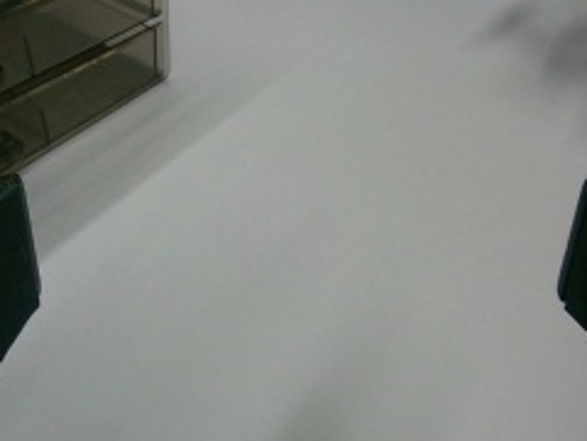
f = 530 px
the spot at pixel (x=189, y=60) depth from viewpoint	306 millimetres.
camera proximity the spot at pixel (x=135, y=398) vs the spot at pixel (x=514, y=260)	The spot at pixel (x=135, y=398).
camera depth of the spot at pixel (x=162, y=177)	235 millimetres.
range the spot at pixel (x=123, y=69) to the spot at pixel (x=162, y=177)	62 millimetres.
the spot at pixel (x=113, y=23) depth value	234 millimetres.
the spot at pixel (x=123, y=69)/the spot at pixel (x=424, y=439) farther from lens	The spot at pixel (x=123, y=69).
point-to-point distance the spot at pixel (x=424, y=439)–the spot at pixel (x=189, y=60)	234 millimetres.
